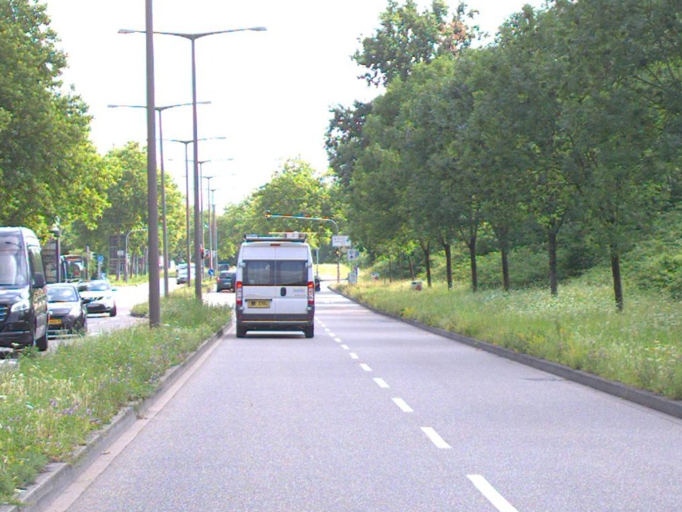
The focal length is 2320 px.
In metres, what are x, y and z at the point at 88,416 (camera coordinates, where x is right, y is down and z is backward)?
(-2.23, 1.41, -20.48)

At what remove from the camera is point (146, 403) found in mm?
24187

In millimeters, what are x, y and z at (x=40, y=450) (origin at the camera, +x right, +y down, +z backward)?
(-2090, 1344, -16147)

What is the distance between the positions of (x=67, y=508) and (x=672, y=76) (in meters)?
33.7

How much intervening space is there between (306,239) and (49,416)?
136 feet

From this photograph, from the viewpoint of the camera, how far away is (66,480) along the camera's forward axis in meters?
15.8

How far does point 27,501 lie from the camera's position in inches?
530

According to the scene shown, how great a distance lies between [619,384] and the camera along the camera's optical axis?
3283cm

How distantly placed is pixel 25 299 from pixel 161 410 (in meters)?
21.5

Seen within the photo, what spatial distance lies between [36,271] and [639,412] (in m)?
23.7

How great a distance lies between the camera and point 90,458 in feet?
57.9

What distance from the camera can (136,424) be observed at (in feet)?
70.3

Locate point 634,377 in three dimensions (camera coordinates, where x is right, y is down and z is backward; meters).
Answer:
(4.07, 1.67, -32.03)

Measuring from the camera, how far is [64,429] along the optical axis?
17.7m

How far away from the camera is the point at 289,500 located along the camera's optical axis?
52.4 ft

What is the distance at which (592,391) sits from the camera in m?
31.1
